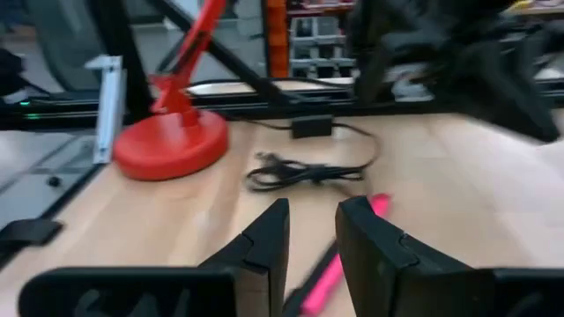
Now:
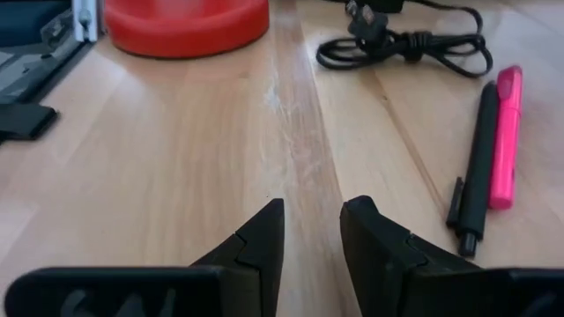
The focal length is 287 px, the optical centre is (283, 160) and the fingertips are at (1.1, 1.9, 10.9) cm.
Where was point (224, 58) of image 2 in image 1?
[183, 180]
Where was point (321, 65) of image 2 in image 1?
[248, 187]
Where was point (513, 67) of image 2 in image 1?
[380, 194]
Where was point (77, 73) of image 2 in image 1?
[87, 190]
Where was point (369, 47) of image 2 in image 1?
[283, 175]
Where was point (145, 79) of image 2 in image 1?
[129, 196]
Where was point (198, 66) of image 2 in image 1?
[164, 187]
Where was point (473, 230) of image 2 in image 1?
out of view
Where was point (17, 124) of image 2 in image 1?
[34, 234]
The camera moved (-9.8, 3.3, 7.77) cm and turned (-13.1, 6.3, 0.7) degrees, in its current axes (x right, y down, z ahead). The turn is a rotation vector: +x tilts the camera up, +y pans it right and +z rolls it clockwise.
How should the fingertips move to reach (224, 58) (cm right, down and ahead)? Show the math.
Same point in image 1: (183, 180)
Lens distortion: small
Without the rotation = (183, 180) rotated by (13.1, -6.3, -0.7) degrees = (145, 115)
Disparity in x = 145 - 224 = -79 px
Pixels from centre = 145 - 283 = -138 px
Depth = (focal length * move right - pixels from centre * move ahead) / disparity = (287 * (-9.8) - (-138) * 7.77) / (-79) = (-2812.6 - (-1072.26)) / (-79) = -1740.34 / (-79) = 22.0 cm
Right of the camera = (x - centre x) * depth / focal length = (224 - 283) * 22.0 / 287 = -4.5 cm
Down from the camera = (y - centre y) * depth / focal length = (58 - 160) * 22.0 / 287 = -7.8 cm
From the fingertips = (right, down, depth) - fingertips = (-4.5, -7.8, 22.0) - (1.1, 1.9, 10.9) = (-5.6, -9.7, 11.1) cm
Between the fingers? no
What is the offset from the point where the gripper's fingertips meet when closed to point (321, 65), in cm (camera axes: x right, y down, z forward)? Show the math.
Same point in image 1: (248, 187)
Lens distortion: small
Without the rotation = (248, 187) rotated by (13.1, -6.3, -0.7) degrees = (215, 122)
Disparity in x = 215 - 321 = -106 px
Pixels from centre = 215 - 283 = -68 px
Depth = (focal length * move right - pixels from centre * move ahead) / disparity = (287 * (-9.8) - (-68) * 7.77) / (-106) = (-2812.6 - (-528.36)) / (-106) = -2284.24 / (-106) = 21.5 cm
Right of the camera = (x - centre x) * depth / focal length = (321 - 283) * 21.5 / 287 = 2.8 cm
Down from the camera = (y - centre y) * depth / focal length = (65 - 160) * 21.5 / 287 = -7.1 cm
From the fingertips = (right, down, depth) - fingertips = (2.8, -7.1, 21.5) - (1.1, 1.9, 10.9) = (1.7, -9.0, 10.6) cm
Between the fingers? no
